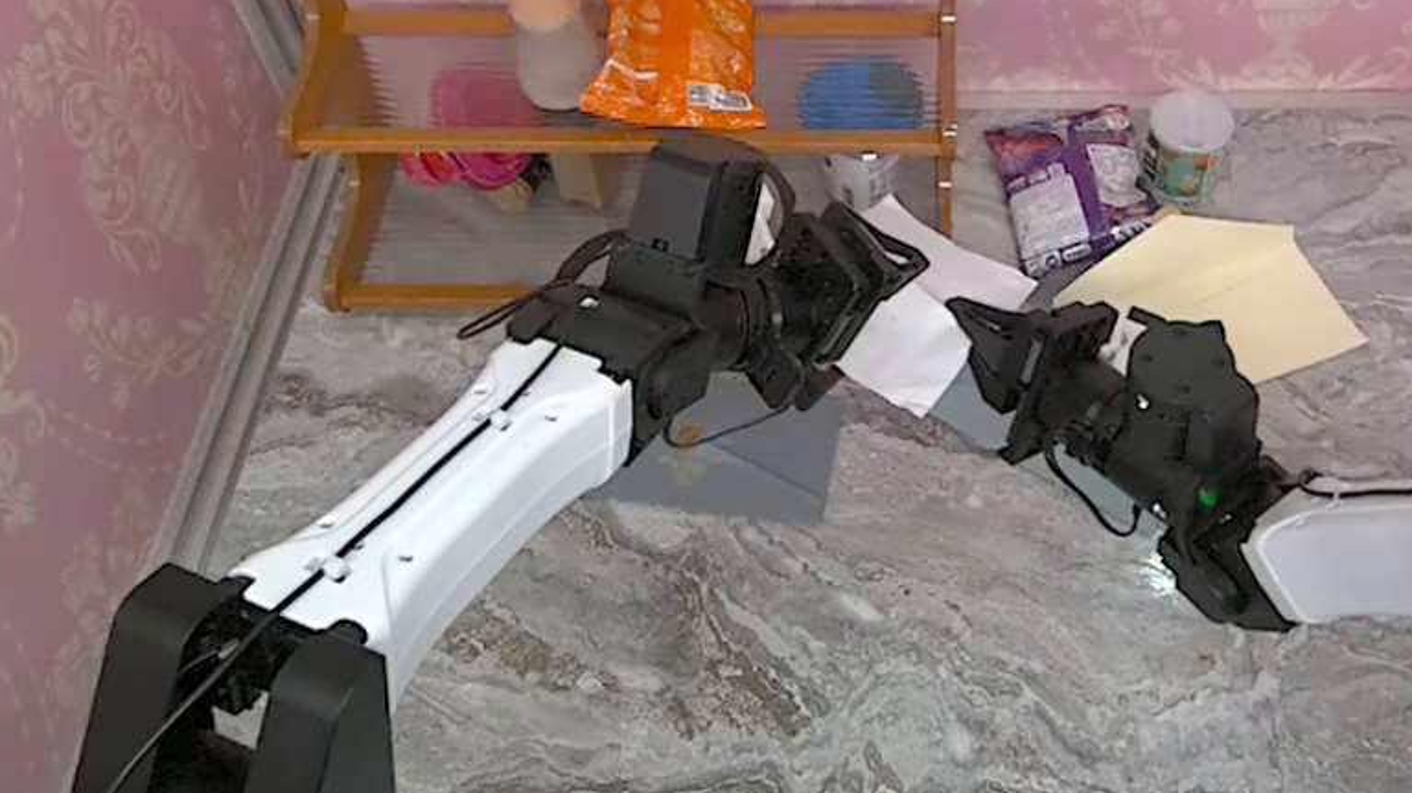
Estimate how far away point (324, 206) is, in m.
1.19
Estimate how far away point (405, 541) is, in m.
0.50
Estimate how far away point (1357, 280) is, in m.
1.11
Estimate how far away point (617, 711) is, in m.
0.89
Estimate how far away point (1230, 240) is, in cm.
112.3
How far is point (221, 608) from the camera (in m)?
0.46
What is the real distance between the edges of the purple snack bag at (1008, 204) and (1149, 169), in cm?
12.6
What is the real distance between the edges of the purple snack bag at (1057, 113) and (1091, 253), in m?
0.13
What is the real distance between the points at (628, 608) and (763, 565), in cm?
9.5
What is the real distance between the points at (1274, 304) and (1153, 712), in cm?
36.2
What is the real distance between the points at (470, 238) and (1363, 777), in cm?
78.3
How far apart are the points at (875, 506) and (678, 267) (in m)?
0.37
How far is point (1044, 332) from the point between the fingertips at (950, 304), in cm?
10.5
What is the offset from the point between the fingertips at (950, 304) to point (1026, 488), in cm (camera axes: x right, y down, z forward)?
5.8, 13.8, 9.3
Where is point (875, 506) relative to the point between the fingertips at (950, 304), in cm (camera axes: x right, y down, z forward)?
-5.1, 14.9, 8.5
